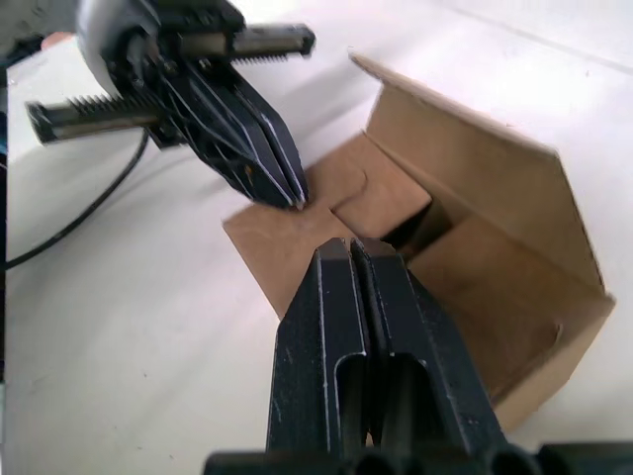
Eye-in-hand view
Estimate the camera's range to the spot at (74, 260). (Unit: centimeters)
It's about 23.0 centimeters away.
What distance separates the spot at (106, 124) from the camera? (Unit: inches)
About 5.8 inches.
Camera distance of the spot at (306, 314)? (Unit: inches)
Depth: 2.7 inches.
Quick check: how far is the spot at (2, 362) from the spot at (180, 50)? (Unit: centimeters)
18.9 centimeters
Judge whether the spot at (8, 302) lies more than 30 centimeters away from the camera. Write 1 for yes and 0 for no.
0
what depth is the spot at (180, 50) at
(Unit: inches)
Looks like 5.6 inches.
